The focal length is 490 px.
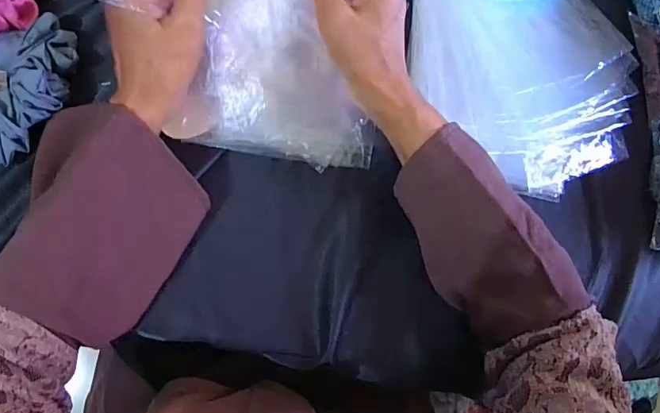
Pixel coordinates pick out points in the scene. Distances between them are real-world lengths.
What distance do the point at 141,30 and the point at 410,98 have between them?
187 millimetres

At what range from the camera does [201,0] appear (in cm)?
29.7

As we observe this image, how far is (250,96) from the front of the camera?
1.217 feet

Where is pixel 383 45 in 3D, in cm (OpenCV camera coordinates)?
(3.9, -10.7, 32.0)

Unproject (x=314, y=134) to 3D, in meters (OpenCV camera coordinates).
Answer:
(-0.012, -0.056, 0.384)

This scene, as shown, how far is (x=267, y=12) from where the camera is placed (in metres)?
0.380

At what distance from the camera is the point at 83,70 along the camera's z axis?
0.359 metres

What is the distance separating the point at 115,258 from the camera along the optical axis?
304 mm

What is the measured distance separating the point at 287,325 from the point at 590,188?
0.316m

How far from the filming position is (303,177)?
382 mm

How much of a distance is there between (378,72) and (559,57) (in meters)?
0.218

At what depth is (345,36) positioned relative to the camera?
1.044 ft

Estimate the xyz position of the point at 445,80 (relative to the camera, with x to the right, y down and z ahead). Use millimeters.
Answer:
(102, -103, 402)

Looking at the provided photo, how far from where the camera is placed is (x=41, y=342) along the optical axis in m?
0.278

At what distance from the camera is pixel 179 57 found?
0.296m

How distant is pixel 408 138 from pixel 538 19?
22.6 centimetres
